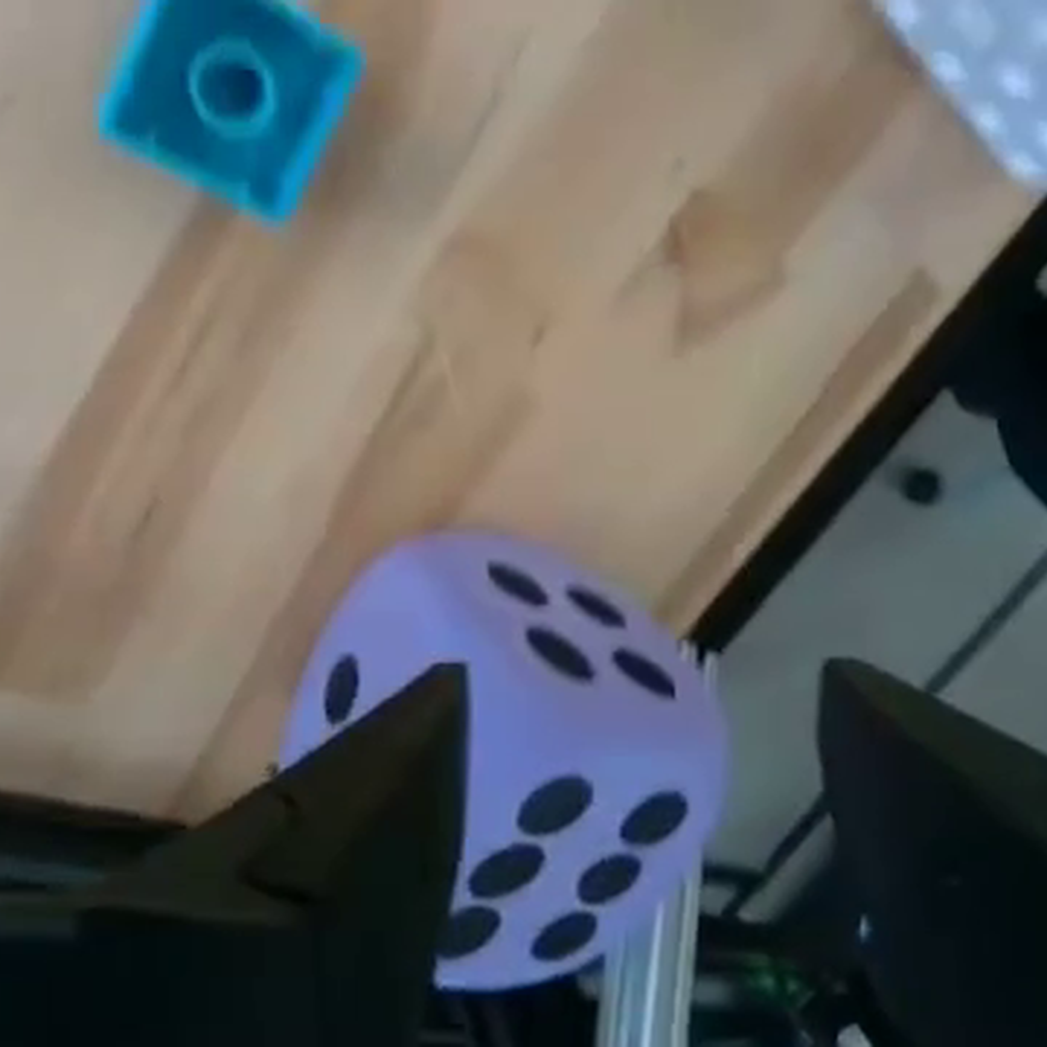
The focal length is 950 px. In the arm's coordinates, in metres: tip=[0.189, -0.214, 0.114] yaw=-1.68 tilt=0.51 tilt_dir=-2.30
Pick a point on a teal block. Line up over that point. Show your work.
Teal block: pixel (231, 94)
Spot straight below the gripper: (373, 308)
Offset right in the picture ≈ -0.022 m
Offset up in the picture ≈ 0.048 m
Picture right, in the arm's axes = (cos(yaw), sin(yaw)) = (cos(-1.68), sin(-1.68)) = (-0.109, -0.994)
Picture up, in the arm's axes = (-sin(yaw), cos(yaw)) = (0.994, -0.109)
Move = offset right × picture right + offset up × picture up = -0.022 × (-0.109, -0.994) + 0.048 × (0.994, -0.109) = (0.050, 0.017) m
Goal = tip + move = (0.189, -0.214) + (0.050, 0.017) = (0.239, -0.197) m
Distance to move = √(0.050² + 0.017²) = 0.053 m
Lined up already (within 0.02 m)? 0.053 ≥ 0.02, so no
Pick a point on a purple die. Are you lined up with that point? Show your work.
Purple die: pixel (516, 760)
Spot straight below the gripper: (373, 308)
Offset right in the picture ≈ 0.000 m
Offset up in the picture ≈ -0.061 m
Picture right, in the arm's axes = (cos(yaw), sin(yaw)) = (cos(-1.68), sin(-1.68)) = (-0.109, -0.994)
Picture up, in the arm's axes = (-sin(yaw), cos(yaw)) = (0.994, -0.109)
Move = offset right × picture right + offset up × picture up = 0.000 × (-0.109, -0.994) + (-0.061) × (0.994, -0.109) = (-0.061, 0.007) m
Goal = tip + move = (0.189, -0.214) + (-0.061, 0.007) = (0.128, -0.207) m
Distance to move = √((-0.061)² + 0.007²) = 0.061 m
Lined up (within 0.02 m)? 0.061 ≥ 0.02, so no
